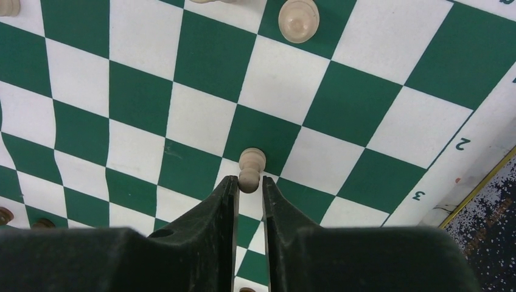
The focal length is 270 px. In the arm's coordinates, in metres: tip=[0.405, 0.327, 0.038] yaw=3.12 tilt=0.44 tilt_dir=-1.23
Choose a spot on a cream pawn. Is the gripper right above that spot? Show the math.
Cream pawn: pixel (251, 163)
Where the gripper would land: (250, 181)
Offset right in the picture ≈ 0.000 m
Offset up in the picture ≈ 0.009 m
Picture right, in the arm's axes = (cos(yaw), sin(yaw)) = (cos(3.12), sin(3.12)) = (-1.000, 0.022)
Picture up, in the arm's axes = (-sin(yaw), cos(yaw)) = (-0.022, -1.000)
Move = offset right × picture right + offset up × picture up = 0.000 × (-1.000, 0.022) + 0.009 × (-0.022, -1.000) = (0.000, -0.009) m
Goal = tip + move = (0.405, 0.327) + (0.000, -0.009) = (0.405, 0.318) m
Length of the move = √(0.000² + (-0.009)²) = 0.009 m
Lined up (within 0.02 m)? 0.009 < 0.02, so yes
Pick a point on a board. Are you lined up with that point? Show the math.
Board: pixel (207, 58)
Where the gripper would land: (250, 181)
Offset right in the picture ≈ -0.022 m
Offset up in the picture ≈ 0.065 m
Picture right, in the arm's axes = (cos(yaw), sin(yaw)) = (cos(3.12), sin(3.12)) = (-1.000, 0.022)
Picture up, in the arm's axes = (-sin(yaw), cos(yaw)) = (-0.022, -1.000)
Move = offset right × picture right + offset up × picture up = -0.022 × (-1.000, 0.022) + 0.065 × (-0.022, -1.000) = (0.021, -0.065) m
Goal = tip + move = (0.405, 0.327) + (0.021, -0.065) = (0.426, 0.262) m
Length of the move = √(0.021² + (-0.065)²) = 0.068 m
Lined up (within 0.02 m)? 0.068 ≥ 0.02, so no
